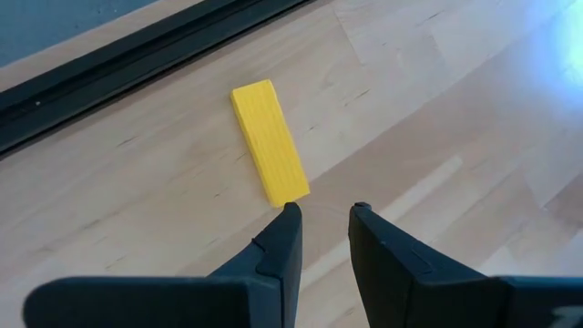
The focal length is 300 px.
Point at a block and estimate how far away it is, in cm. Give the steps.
Pixel: (269, 140)
Opposite edges: (249, 151), (290, 135)
Size in the image = √((290 − 249)² + (151 − 135)²) = 44 px
Physical size ≈ 2.6 cm
Distance = focal length × physical size / size in the image = 300 × 2.6 / 44 = 17.7 cm
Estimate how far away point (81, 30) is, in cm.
14.8
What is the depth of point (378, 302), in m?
0.069
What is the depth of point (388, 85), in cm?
21.3
